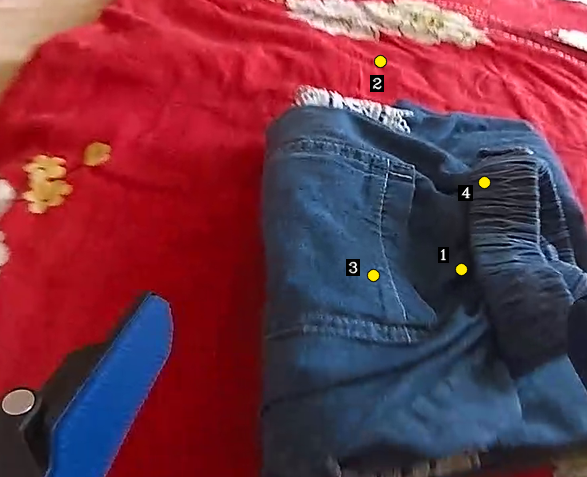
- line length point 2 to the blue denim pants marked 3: 0.233m
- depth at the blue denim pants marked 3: 0.187m
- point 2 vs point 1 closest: point 1
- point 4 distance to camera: 0.208m
